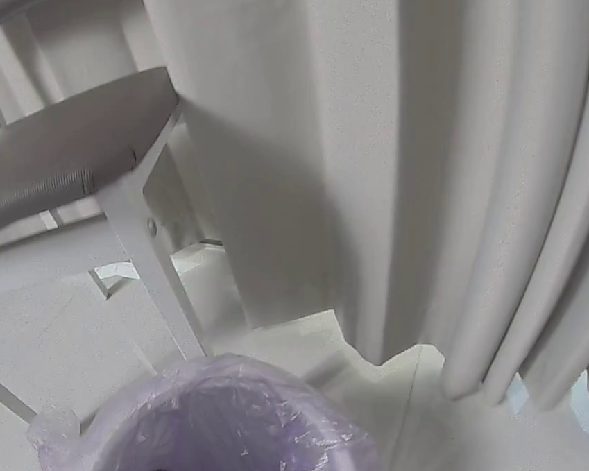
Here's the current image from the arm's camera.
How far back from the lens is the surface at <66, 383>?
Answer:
57.9 cm.
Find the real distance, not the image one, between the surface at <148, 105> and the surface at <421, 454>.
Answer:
53.1 cm.
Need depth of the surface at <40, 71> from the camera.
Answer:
53.0 cm.
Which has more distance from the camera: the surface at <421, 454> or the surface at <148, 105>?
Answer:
The surface at <421, 454>.
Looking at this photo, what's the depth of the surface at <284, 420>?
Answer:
27.3 cm.
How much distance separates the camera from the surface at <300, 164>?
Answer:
45.3 cm.
